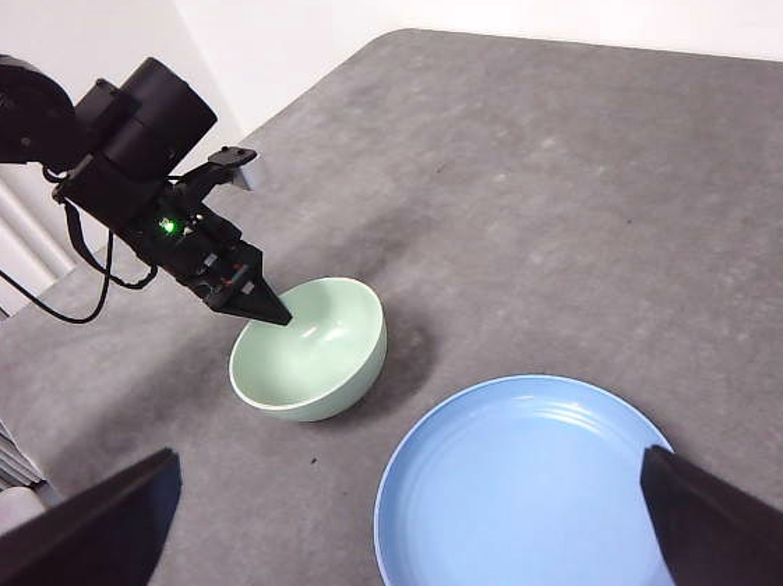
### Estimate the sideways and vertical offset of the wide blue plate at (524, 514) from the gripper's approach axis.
74 mm right / 200 mm down.

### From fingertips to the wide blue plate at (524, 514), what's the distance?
317 mm.

